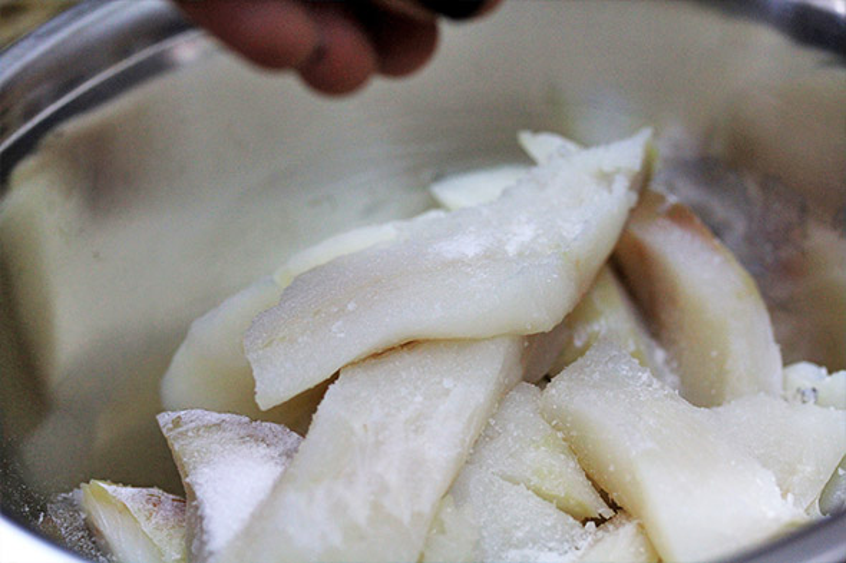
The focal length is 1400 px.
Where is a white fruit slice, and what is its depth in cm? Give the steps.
Location: (453, 274)
Edge pixels: (253, 366), (643, 176)
Size in the image = sqrt((643 - 253)^2 + (366 - 176)^2) = 434 px
Physical size ≈ 7.5 cm
Distance from the camera = focal length * physical size / size in the image = 1400 * 7.5 / 434 = 24.2 cm
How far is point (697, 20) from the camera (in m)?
0.30
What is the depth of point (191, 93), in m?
0.30
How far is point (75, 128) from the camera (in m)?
0.28
